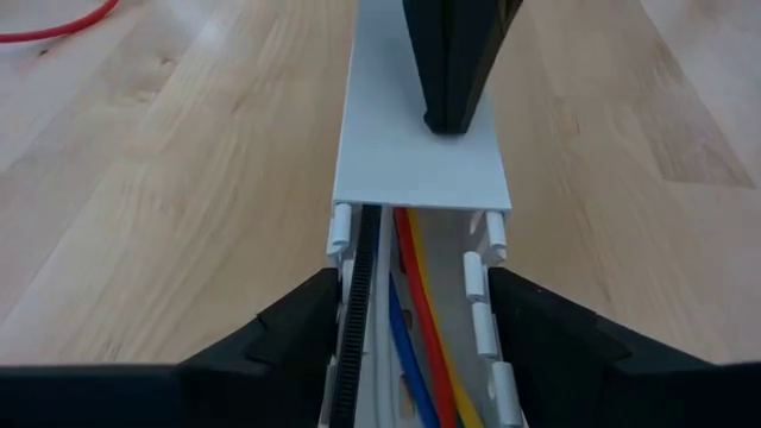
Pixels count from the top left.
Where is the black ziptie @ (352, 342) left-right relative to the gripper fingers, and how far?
left: 1.7 cm
